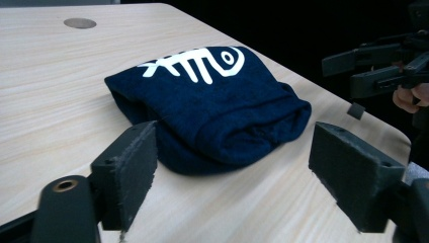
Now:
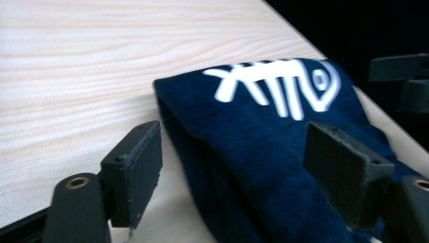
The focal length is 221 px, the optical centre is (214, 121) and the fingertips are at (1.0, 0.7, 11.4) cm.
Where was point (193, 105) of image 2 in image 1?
[130, 84]
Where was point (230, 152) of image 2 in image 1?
[159, 105]
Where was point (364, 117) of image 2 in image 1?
[271, 77]
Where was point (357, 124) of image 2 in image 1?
[264, 81]
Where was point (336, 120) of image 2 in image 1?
[244, 81]
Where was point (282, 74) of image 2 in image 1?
[193, 57]
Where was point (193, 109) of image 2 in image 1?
[130, 86]
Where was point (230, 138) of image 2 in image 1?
[158, 97]
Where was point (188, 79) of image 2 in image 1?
[127, 71]
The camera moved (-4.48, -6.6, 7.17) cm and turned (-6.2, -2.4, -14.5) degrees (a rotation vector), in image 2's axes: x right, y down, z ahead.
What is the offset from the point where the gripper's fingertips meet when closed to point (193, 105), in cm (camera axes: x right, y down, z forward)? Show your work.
Same point in image 1: (130, 84)
Lens distortion: small
Corrected for the turn = (130, 84) rotated by (6.2, 2.4, 14.5) degrees = (153, 41)
Disparity in y = 41 − 105 = -64 px
Pixels from centre = 41 − 121 = -80 px
Depth = (focal length × move down − pixels from centre × move ahead) / disparity = (221 × (-6.6) − (-80) × 7.17) / (-64) = (-1458.6 − (-573.6)) / (-64) = -885 / (-64) = 13.8 cm
Right of the camera = (x − centre x) × depth / focal length = (193 − 214) × 13.8 / 221 = -1.3 cm
Down from the camera = (y − centre y) × depth / focal length = (105 − 121) × 13.8 / 221 = -1.0 cm
Offset = (right, down, depth) − fingertips = (-1.3, -1.0, 13.8) − (1.0, 0.7, 11.4) = (-2.3, -1.7, 2.4) cm
Between the fingers? no
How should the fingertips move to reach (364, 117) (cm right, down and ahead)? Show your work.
Same point in image 1: (271, 77)
Lens distortion: small
Corrected for the turn = (271, 77) rotated by (6.2, 2.4, 14.5) degrees = (295, 69)
Disparity in x = 295 − 364 = -69 px
Pixels from centre = 295 − 214 = 81 px
Depth = (focal length × move right − pixels from centre × move ahead) / disparity = (221 × (-4.48) − 81 × 7.17) / (-69) = (-990.08 − 580.77) / (-69) = -1570.85 / (-69) = 22.8 cm
Right of the camera ≈ 15.7 cm
Down from the camera ≈ -0.4 cm
Offset = (right, down, depth) − fingertips = (15.7, -0.4, 22.8) − (1.0, 0.7, 11.4) = (14.7, -1.1, 11.4) cm
Between the fingers? no
